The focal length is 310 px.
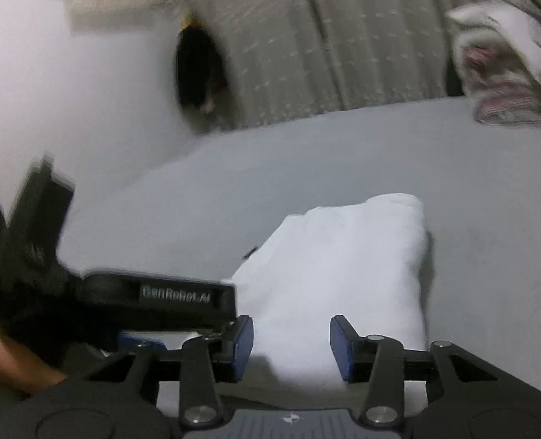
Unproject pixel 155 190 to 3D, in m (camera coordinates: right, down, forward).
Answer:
(-0.346, -0.094, 0.896)

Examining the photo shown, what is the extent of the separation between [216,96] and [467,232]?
2609mm

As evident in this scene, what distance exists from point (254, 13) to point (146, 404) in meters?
2.754

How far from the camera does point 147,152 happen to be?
7.212 ft

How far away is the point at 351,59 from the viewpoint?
2073 millimetres

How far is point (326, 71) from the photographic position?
2190mm

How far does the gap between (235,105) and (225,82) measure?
22.6 cm

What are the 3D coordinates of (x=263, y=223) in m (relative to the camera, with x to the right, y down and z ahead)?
(-0.010, 0.005, 0.433)

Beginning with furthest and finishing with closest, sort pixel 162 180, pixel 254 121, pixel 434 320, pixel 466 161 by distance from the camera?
pixel 254 121 → pixel 162 180 → pixel 466 161 → pixel 434 320

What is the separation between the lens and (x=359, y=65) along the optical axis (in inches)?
81.53

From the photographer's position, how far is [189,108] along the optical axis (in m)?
2.566

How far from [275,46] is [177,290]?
2547 mm

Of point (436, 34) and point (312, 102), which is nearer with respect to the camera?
point (436, 34)

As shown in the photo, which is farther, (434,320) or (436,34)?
(436,34)

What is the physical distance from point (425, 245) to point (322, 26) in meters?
2.364

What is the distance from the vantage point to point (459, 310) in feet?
0.613

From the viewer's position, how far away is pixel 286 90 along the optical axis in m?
2.384

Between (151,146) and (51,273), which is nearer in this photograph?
(51,273)

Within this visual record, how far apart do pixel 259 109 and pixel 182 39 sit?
0.954 metres

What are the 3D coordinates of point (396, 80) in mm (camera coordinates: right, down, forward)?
(901, -1057, 2000)

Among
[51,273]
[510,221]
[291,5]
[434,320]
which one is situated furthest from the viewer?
[291,5]

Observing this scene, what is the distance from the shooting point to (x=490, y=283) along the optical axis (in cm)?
19.7

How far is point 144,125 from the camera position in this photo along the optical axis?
217.6 centimetres
